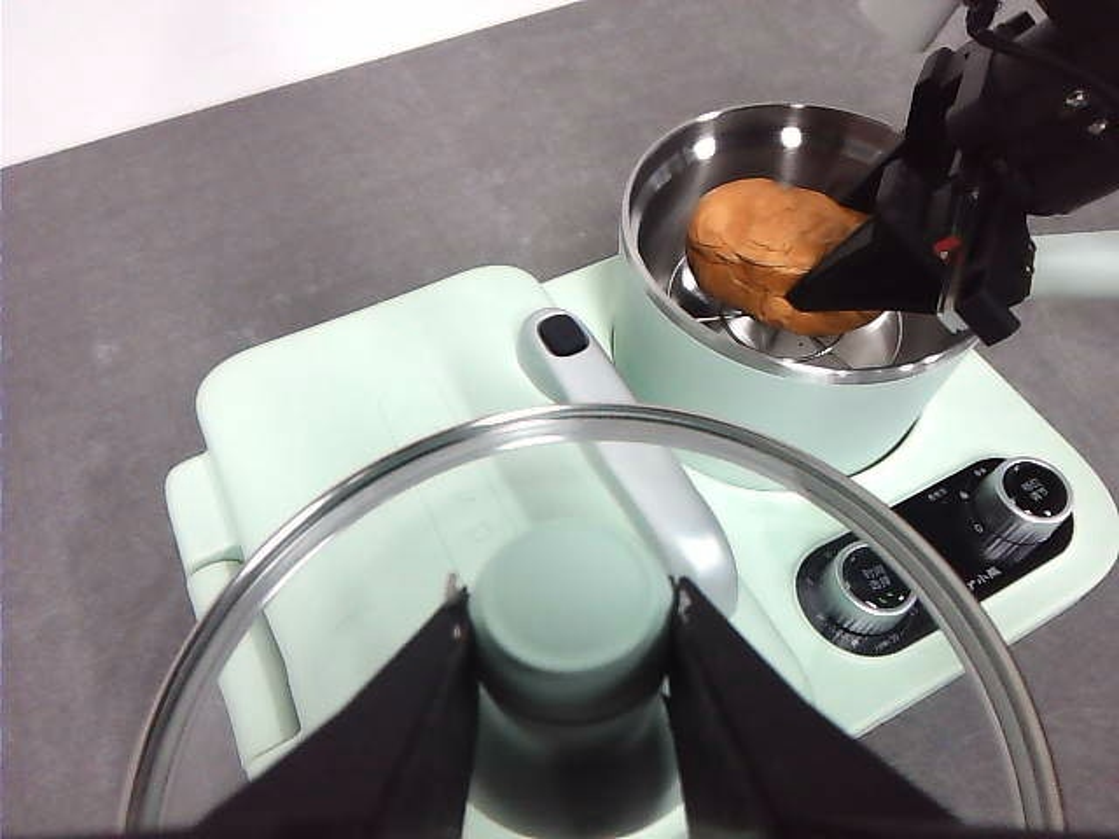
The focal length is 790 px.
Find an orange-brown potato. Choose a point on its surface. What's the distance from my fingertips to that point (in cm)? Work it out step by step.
Where the fingertips would meet: at (579, 610), depth ≈ 12.3 cm
Orange-brown potato: at (759, 231), depth ≈ 33.5 cm
Ahead = object depth - fingertip depth = 33.5 - 12.3 = 21.2 cm
Right of the fingertips ≈ 7.8 cm
Down from the fingertips ≈ -10.9 cm
Total distance = √(ahead² + right² + down²) = √(21.2² + 7.8² + (-10.9)²) = 25.1 cm
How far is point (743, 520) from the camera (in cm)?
34.6
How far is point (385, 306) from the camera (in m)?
0.372
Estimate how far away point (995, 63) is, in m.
0.271
